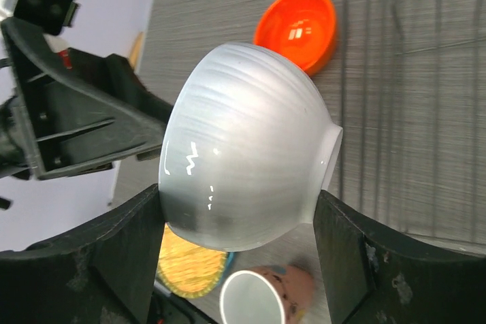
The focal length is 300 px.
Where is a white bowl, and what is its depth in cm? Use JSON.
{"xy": [252, 139], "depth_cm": 12.2}
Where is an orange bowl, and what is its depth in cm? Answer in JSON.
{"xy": [297, 26], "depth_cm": 38.7}
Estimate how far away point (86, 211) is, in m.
0.728
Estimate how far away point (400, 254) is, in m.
0.068
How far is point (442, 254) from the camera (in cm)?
6.8
